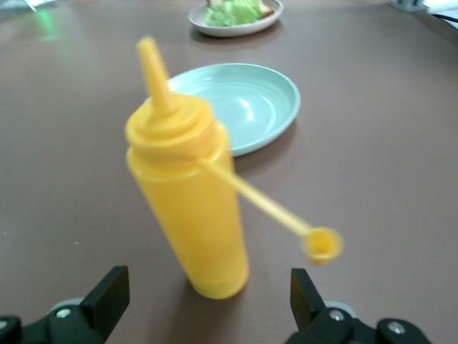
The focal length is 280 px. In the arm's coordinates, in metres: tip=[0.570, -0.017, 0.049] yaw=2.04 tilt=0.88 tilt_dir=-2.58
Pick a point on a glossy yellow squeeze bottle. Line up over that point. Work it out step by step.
Glossy yellow squeeze bottle: at (174, 132)
Going straight down, the gripper lands at: (225, 306)
Error right in the picture ≈ 0.001 m
Error up in the picture ≈ 0.013 m
Picture right, in the arm's axes = (cos(yaw), sin(yaw)) = (cos(2.04), sin(2.04)) = (-0.452, 0.892)
Picture up, in the arm's axes = (-sin(yaw), cos(yaw)) = (-0.892, -0.452)
Move = error right * picture right + error up * picture up = 0.001 * (-0.452, 0.892) + 0.013 * (-0.892, -0.452) = (-0.012, -0.005) m
Goal = tip + move = (0.570, -0.017) + (-0.012, -0.005) = (0.558, -0.022) m
Distance to move = sqrt((-0.012)^2 + (-0.005)^2) = 0.013 m
Lined up already (within 0.02 m)? 0.013 < 0.02, so yes
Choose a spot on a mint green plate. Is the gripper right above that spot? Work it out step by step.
Mint green plate: at (255, 100)
Going straight down, the gripper lands at: (225, 306)
Error right in the picture ≈ 0.042 m
Error up in the picture ≈ 0.261 m
Picture right, in the arm's axes = (cos(yaw), sin(yaw)) = (cos(2.04), sin(2.04)) = (-0.452, 0.892)
Picture up, in the arm's axes = (-sin(yaw), cos(yaw)) = (-0.892, -0.452)
Move = error right * picture right + error up * picture up = 0.042 * (-0.452, 0.892) + 0.261 * (-0.892, -0.452) = (-0.252, -0.081) m
Goal = tip + move = (0.570, -0.017) + (-0.252, -0.081) = (0.318, -0.098) m
Distance to move = sqrt((-0.252)^2 + (-0.081)^2) = 0.265 m
Lined up (within 0.02 m)? 0.265 >= 0.02, so no
